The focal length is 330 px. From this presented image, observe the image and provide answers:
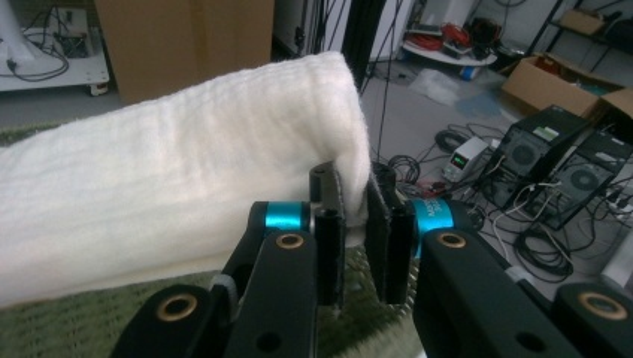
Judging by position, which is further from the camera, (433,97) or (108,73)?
(433,97)

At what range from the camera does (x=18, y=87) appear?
139.7 centimetres

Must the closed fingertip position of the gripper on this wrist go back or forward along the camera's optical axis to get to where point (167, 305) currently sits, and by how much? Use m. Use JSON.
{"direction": "back", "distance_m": 0.058}

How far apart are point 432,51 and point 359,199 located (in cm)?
263.2

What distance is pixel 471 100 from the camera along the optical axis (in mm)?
2213

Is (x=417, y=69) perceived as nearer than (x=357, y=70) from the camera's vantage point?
No

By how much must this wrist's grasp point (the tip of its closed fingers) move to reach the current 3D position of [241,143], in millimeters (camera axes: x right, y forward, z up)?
(-42, 29, 22)

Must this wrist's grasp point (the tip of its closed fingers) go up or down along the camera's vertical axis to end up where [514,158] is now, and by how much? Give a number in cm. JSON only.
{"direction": "up", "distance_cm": 8.6}

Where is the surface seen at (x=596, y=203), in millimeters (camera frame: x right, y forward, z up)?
(1352, 1552, -121)

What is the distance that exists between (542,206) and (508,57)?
175.0 centimetres

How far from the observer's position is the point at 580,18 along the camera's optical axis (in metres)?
2.151

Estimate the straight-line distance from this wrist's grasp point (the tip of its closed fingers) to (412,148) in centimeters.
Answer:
167.4

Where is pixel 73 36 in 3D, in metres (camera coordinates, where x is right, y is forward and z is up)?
(-1.156, 1.538, 0.679)

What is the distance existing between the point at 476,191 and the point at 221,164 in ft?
4.856

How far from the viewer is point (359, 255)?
32.2 centimetres

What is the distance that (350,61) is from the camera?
117.7cm

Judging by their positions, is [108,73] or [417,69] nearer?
[108,73]

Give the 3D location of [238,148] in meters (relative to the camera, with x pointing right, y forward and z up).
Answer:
(-0.034, 0.142, 0.013)

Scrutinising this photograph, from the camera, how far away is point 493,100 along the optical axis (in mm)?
2265

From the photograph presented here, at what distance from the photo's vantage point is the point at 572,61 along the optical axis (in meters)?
2.488

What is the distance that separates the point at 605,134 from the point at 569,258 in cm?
56.0

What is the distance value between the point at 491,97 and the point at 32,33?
273.3 cm

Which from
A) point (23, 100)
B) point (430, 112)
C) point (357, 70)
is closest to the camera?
point (357, 70)

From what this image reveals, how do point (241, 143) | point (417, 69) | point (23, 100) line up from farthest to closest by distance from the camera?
point (417, 69)
point (23, 100)
point (241, 143)

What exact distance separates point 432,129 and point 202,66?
1277 millimetres

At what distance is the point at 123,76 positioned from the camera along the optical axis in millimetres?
1437

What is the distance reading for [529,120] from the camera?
131.0 cm
